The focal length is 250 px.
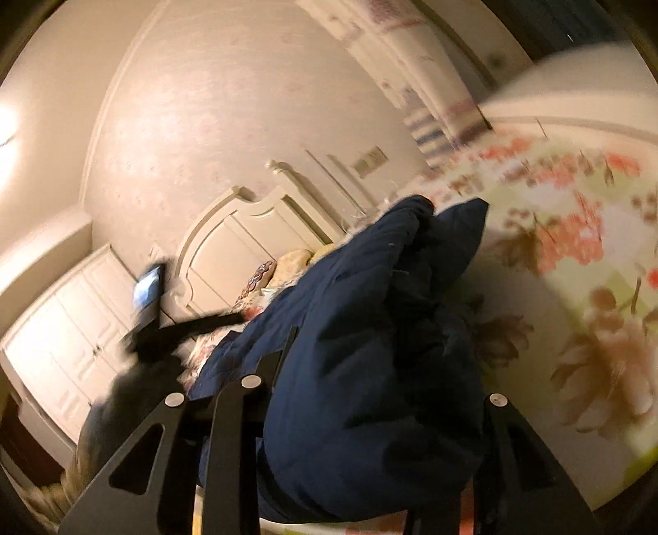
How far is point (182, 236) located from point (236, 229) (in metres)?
0.55

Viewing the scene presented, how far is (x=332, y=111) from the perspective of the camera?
1.06m

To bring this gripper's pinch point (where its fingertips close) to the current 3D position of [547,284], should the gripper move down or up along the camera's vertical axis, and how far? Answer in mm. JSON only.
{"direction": "up", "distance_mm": 28}

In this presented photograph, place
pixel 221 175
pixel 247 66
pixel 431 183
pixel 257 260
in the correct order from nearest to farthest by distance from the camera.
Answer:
pixel 431 183
pixel 247 66
pixel 221 175
pixel 257 260

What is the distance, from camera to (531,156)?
24.5 centimetres

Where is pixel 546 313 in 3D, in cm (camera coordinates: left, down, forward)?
(-14.0, 2.7, 11.8)

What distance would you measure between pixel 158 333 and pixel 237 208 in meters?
1.30

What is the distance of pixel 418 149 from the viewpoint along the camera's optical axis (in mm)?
1083

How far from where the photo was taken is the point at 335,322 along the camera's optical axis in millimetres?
80

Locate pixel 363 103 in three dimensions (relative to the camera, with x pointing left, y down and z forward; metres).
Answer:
(-0.156, -0.804, 1.016)

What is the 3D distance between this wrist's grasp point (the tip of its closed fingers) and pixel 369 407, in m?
0.07

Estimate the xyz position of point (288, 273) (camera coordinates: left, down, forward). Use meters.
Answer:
(0.207, 0.011, 1.231)

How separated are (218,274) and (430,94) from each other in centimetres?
166.8

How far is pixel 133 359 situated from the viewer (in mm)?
196

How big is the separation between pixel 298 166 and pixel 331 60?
0.60 metres

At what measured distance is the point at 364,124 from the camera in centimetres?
107.4

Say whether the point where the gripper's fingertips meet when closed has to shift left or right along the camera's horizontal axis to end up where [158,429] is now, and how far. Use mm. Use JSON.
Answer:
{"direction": "left", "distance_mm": 53}

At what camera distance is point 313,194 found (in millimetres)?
1310

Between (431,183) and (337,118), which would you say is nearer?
(431,183)

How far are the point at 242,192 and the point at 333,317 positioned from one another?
147.2cm

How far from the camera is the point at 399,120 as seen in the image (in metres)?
1.03

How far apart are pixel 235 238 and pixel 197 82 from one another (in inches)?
40.94

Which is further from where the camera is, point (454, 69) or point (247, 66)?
point (247, 66)

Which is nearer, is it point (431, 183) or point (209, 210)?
point (431, 183)

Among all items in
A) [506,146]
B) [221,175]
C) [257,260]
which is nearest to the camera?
[506,146]

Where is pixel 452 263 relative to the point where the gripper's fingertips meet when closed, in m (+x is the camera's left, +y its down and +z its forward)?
(-0.077, -0.042, 0.021)

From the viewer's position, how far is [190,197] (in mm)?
1449
